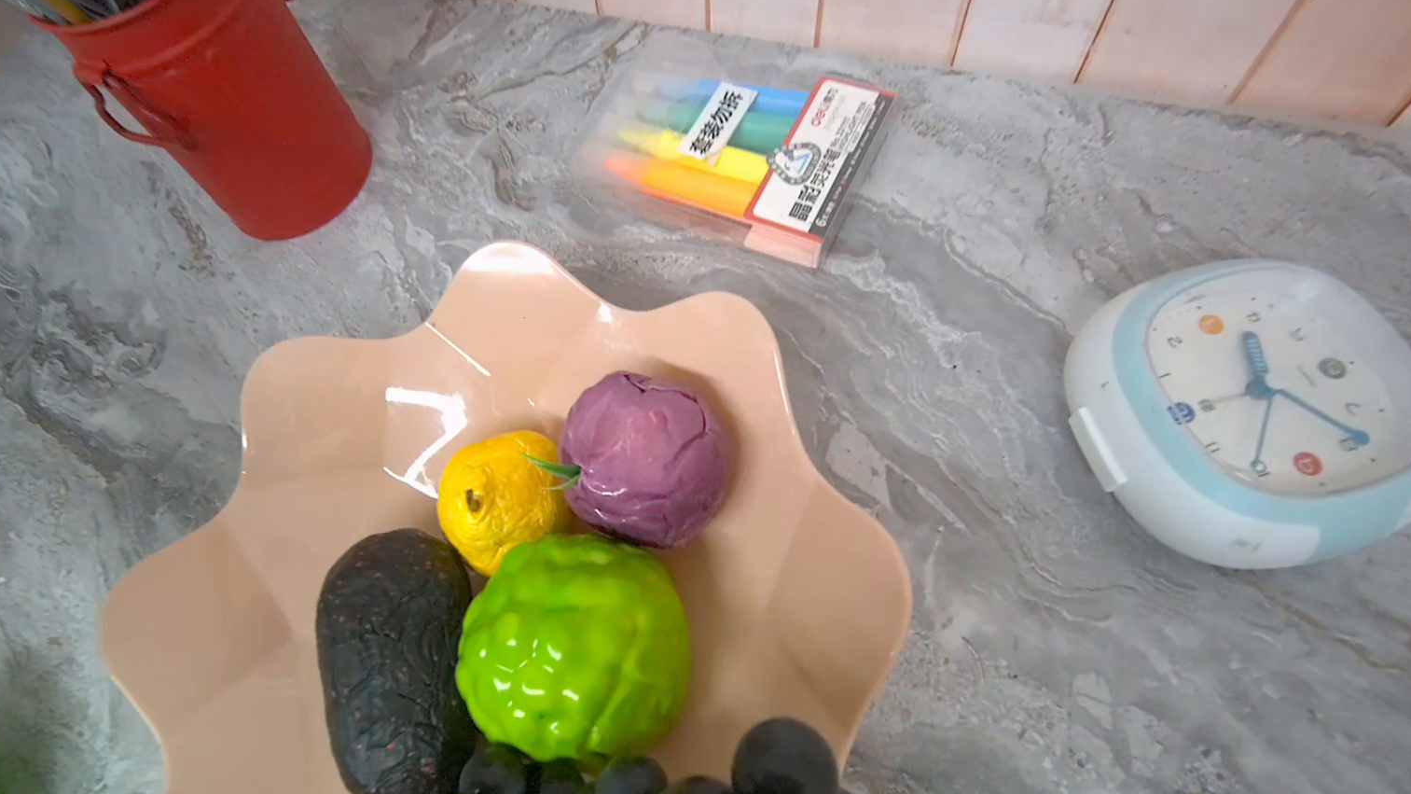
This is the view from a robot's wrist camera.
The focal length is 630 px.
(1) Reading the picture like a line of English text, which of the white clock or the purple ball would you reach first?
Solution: the purple ball
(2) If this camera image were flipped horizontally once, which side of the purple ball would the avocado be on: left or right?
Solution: right
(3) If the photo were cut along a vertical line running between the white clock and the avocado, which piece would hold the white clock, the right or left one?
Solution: right
